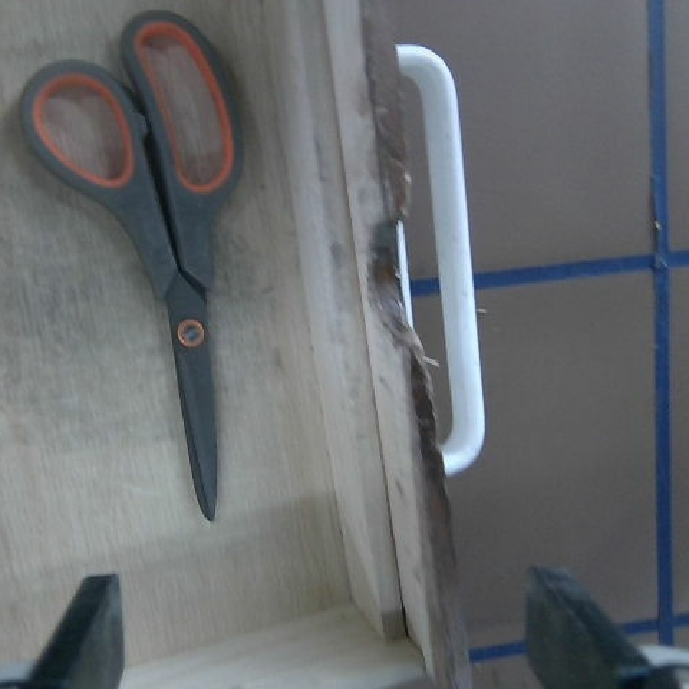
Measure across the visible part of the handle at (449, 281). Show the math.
Actual size ≈ 15.9 cm
Opposite edges: (424, 48), (470, 464)
Size in the image = √((470 − 424)² + (464 − 48)²) = 419 px
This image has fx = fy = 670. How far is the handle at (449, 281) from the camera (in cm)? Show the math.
Depth = focal length × actual size / size in the image = 670 × 15.9 / 419 = 25.4 cm
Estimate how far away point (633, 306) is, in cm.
40.3
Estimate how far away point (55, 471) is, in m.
0.262
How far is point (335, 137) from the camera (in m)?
0.239
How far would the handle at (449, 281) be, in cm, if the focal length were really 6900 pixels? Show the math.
Depth = focal length × actual size / size in the image = 6900 × 15.9 / 419 = 261.8 cm
